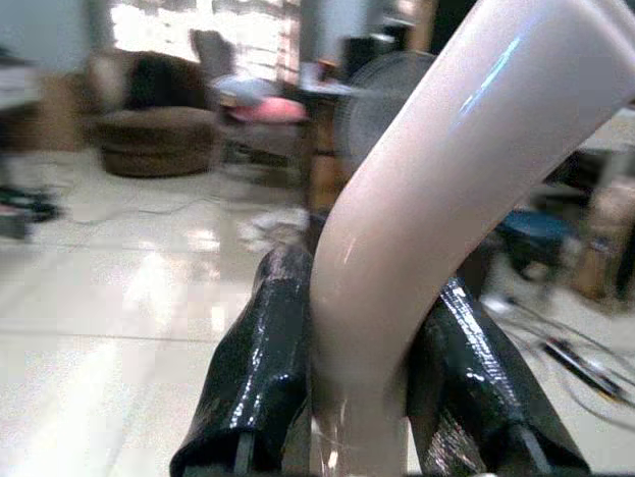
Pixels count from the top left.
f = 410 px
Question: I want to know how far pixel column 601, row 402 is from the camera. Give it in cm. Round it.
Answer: Its depth is about 109 centimeters.

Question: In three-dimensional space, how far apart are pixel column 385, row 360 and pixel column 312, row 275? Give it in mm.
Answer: The distance is about 19 millimeters.

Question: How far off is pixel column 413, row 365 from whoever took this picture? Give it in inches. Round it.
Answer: Pixel column 413, row 365 sits about 3 inches away.

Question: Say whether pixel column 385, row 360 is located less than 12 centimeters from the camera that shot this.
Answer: Yes

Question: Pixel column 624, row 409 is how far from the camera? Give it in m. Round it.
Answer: I'd estimate 1.07 meters.

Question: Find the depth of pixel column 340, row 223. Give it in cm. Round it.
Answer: I'd say 7 centimeters.

